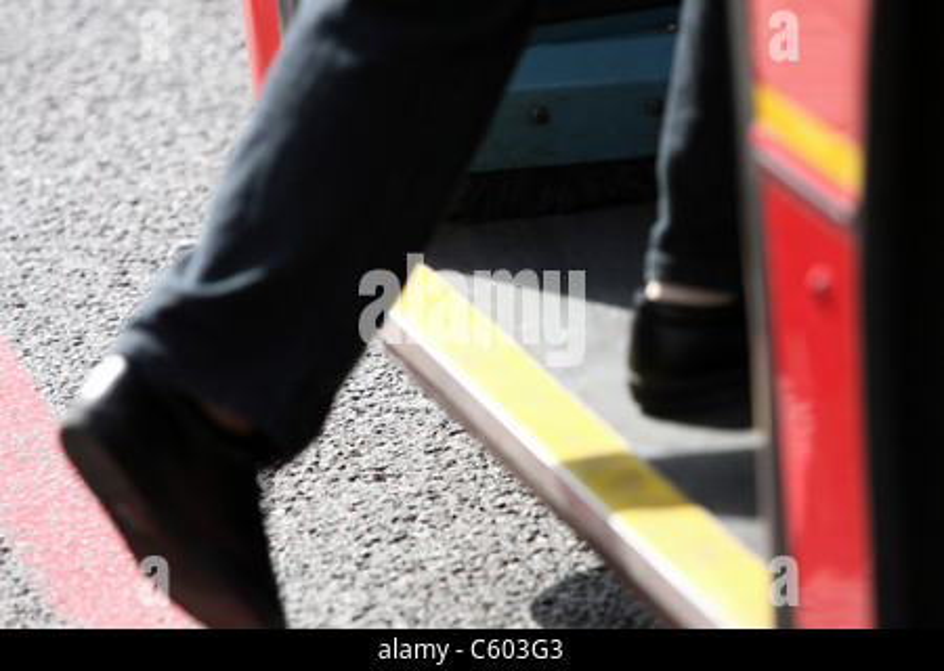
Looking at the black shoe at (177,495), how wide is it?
Approx. 0.12 m.

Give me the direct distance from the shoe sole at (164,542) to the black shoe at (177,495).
Approx. 0.04 m.

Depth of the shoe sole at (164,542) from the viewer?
Approx. 2.08 m.

